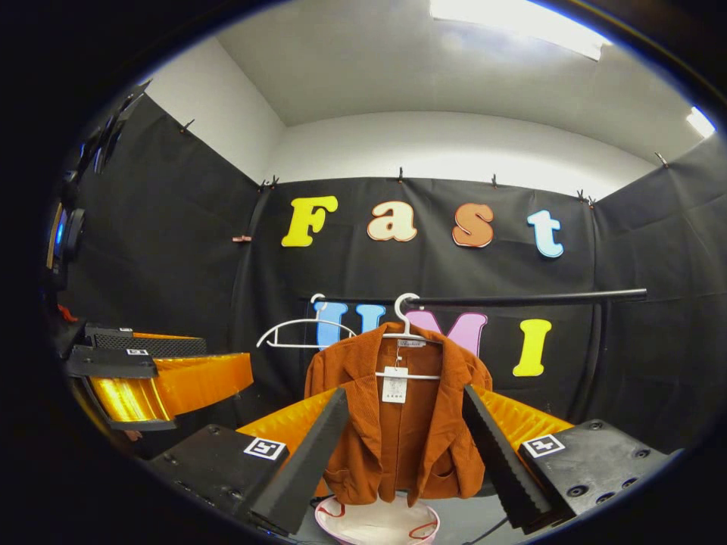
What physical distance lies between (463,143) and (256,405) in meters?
2.45

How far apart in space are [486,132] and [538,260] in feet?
4.86

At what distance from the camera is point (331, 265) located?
111.6 cm

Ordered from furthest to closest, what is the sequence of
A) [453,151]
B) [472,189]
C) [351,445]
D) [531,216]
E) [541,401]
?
1. [453,151]
2. [472,189]
3. [531,216]
4. [541,401]
5. [351,445]

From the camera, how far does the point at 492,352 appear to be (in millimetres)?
844

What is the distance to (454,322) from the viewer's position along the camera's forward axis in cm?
92.8

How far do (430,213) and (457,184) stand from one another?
0.27 meters

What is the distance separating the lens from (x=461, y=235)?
1.04 m

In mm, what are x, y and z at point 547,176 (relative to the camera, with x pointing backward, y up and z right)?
(-1301, 864, 1358)

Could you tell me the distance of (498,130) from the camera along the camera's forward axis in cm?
154.4

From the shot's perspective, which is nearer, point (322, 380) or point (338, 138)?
point (322, 380)

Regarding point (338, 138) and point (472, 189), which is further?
point (338, 138)

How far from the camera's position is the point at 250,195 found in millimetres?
1232

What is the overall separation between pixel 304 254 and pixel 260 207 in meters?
0.47

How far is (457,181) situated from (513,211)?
354 millimetres

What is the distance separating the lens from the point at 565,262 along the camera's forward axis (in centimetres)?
87.4

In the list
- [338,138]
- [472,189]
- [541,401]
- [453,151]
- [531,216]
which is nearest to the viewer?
[541,401]

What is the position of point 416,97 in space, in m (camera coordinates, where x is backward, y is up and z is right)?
(-1.616, 1.840, 0.390)

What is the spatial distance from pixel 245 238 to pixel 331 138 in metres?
1.31

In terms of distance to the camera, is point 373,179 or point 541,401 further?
point 373,179

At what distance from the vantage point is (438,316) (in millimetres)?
954

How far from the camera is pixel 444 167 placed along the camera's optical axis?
1490mm

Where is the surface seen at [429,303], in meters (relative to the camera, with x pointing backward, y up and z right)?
(-0.438, -0.067, 0.123)
